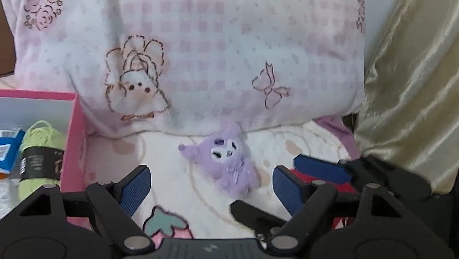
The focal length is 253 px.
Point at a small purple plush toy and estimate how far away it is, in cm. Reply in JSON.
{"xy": [226, 164], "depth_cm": 35.8}
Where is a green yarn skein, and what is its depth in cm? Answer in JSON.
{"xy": [39, 162], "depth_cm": 25.4}
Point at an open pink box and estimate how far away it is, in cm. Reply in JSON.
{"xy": [73, 138], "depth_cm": 26.8}
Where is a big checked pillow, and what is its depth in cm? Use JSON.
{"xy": [186, 13], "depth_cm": 34.0}
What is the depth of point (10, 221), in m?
0.063
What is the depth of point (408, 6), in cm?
54.0
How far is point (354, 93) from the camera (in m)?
0.468
